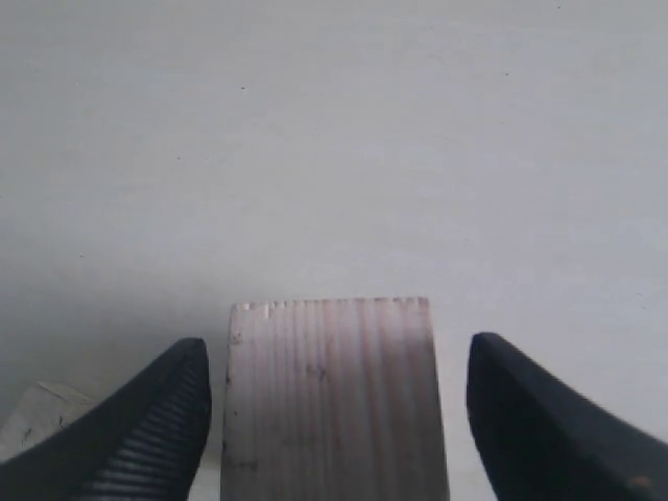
How far left or right should I steer the arm to line up with the brownish cube located at 329,402 in cm? Answer in JSON. Use signs: + is right.
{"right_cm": -0.2}

What distance is the brownish cube located at 329,402 from the camera at in cm? Answer in JSON.
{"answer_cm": 10.8}

